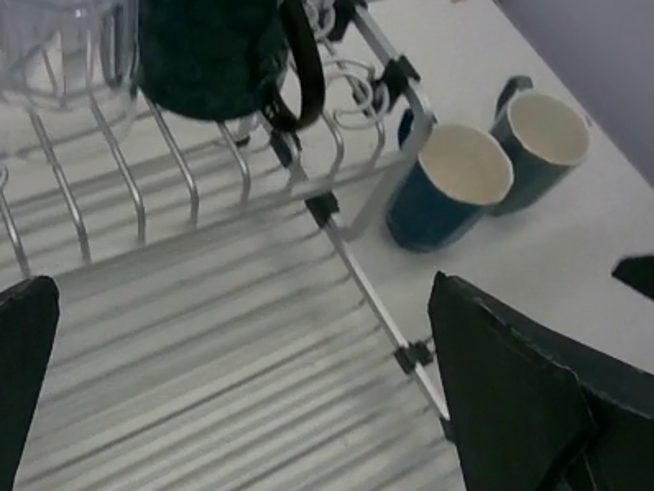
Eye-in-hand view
- point (68,33) distance to camera: 0.25 metres.
- the teal mug at (224,0)–the tumbler at (50,0) distance: 0.07 metres.
- the tumbler at (50,0) camera distance: 0.23 metres.
- point (244,457) / point (455,143) distance: 0.31 metres.
- measured depth of the teal mug at (224,0): 0.27 metres.
- point (506,165) z distance from camera: 0.55 metres.
- point (455,143) z distance from camera: 0.55 metres.
